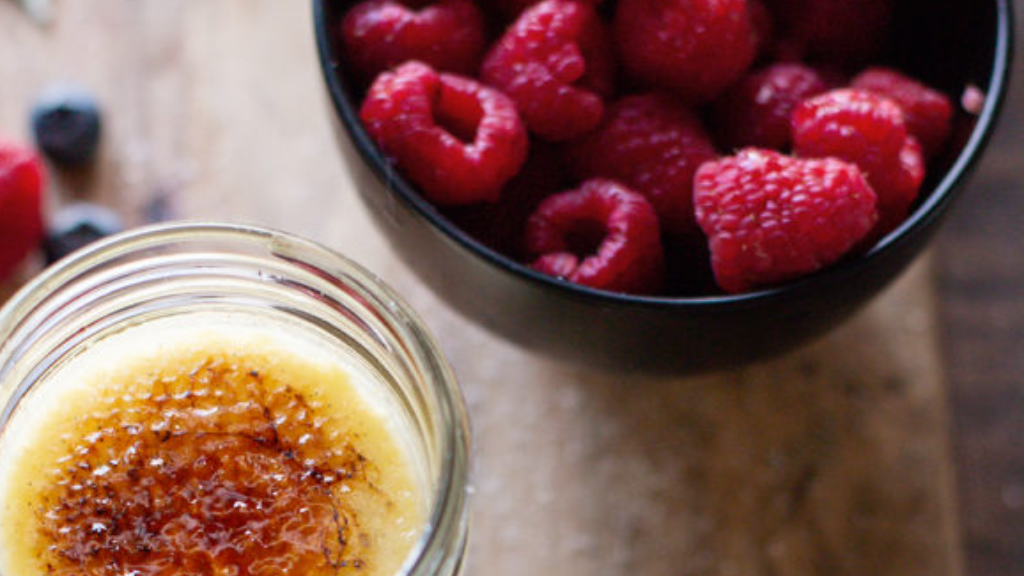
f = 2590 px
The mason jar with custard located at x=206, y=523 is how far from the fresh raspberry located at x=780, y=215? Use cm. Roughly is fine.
Approx. 10 cm
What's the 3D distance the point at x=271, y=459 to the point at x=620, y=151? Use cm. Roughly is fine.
Approx. 8 cm
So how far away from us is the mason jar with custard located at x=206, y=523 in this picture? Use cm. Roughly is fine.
Approx. 40 cm
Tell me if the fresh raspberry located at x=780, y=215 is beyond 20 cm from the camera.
Yes
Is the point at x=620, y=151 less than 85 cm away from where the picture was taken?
Yes
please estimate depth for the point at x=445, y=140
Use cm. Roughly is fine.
Approx. 41 cm
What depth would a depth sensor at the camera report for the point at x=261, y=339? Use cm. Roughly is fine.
Approx. 41 cm
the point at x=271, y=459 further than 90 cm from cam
No
